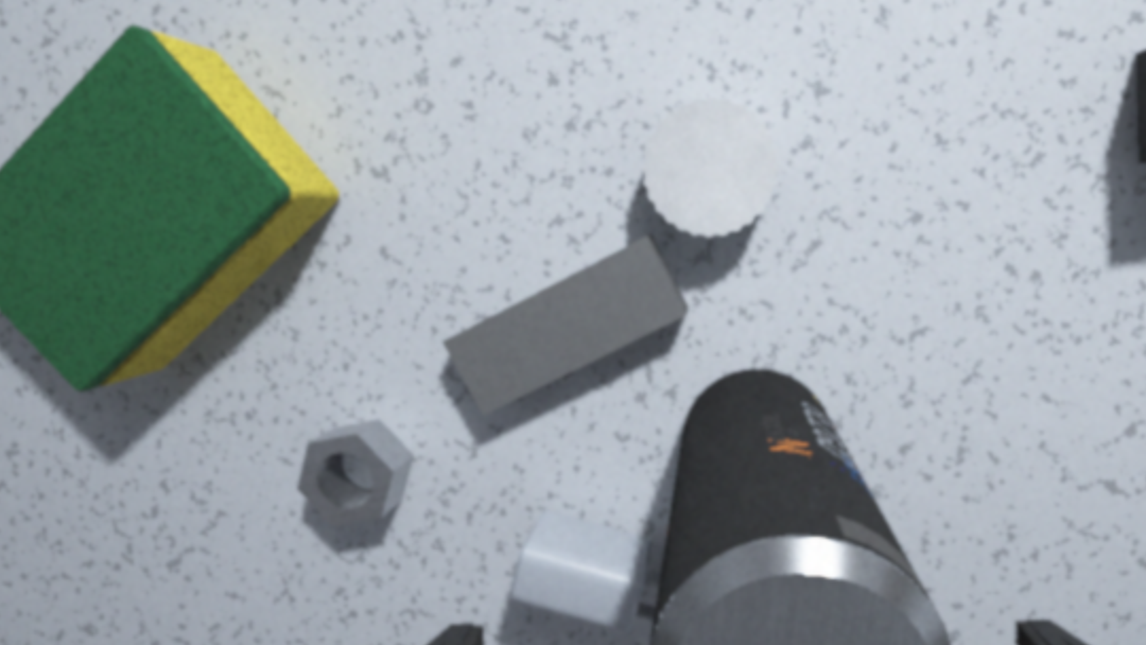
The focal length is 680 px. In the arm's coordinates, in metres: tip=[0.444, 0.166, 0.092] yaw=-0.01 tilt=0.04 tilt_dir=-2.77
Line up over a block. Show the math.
Block: pixel (567, 325)
Where the gripper would land: (733, 451)
Error right in the image ≈ -0.054 m
Error up in the image ≈ 0.047 m
Image right, in the arm's axes = (cos(yaw), sin(yaw)) = (cos(-0.01), sin(-0.01)) = (1.000, -0.010)
Image up, in the arm's axes = (-sin(yaw), cos(yaw)) = (0.010, 1.000)
Move = error right · image right + error up · image up = -0.054 · (1.000, -0.010) + 0.047 · (0.010, 1.000) = (-0.054, 0.048) m
Target = tip + move = (0.444, 0.166) + (-0.054, 0.048) = (0.390, 0.214) m
Distance to move = √((-0.054)² + 0.048²) = 0.072 m
Lined up to begin with (within 0.02 m)? 0.072 ≥ 0.02, so no
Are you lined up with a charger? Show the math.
Charger: pixel (584, 571)
Where the gripper would land: (733, 451)
Error right in the image ≈ -0.049 m
Error up in the image ≈ -0.031 m
Image right, in the arm's axes = (cos(yaw), sin(yaw)) = (cos(-0.01), sin(-0.01)) = (1.000, -0.010)
Image up, in the arm's axes = (-sin(yaw), cos(yaw)) = (0.010, 1.000)
Move = error right · image right + error up · image up = -0.049 · (1.000, -0.010) + (-0.031) · (0.010, 1.000) = (-0.049, -0.031) m
Target = tip + move = (0.444, 0.166) + (-0.049, -0.031) = (0.395, 0.135) m
Distance to move = √((-0.049)² + (-0.031)²) = 0.058 m
Lined up (within 0.02 m)? 0.058 ≥ 0.02, so no
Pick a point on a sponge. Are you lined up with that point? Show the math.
Sponge: pixel (143, 208)
Where the gripper would land: (733, 451)
Error right in the image ≈ -0.181 m
Error up in the image ≈ 0.089 m
Image right, in the arm's axes = (cos(yaw), sin(yaw)) = (cos(-0.01), sin(-0.01)) = (1.000, -0.010)
Image up, in the arm's axes = (-sin(yaw), cos(yaw)) = (0.010, 1.000)
Move = error right · image right + error up · image up = -0.181 · (1.000, -0.010) + 0.089 · (0.010, 1.000) = (-0.180, 0.091) m
Target = tip + move = (0.444, 0.166) + (-0.180, 0.091) = (0.264, 0.257) m
Distance to move = √((-0.180)² + 0.091²) = 0.202 m
Lined up (within 0.02 m)? 0.202 ≥ 0.02, so no
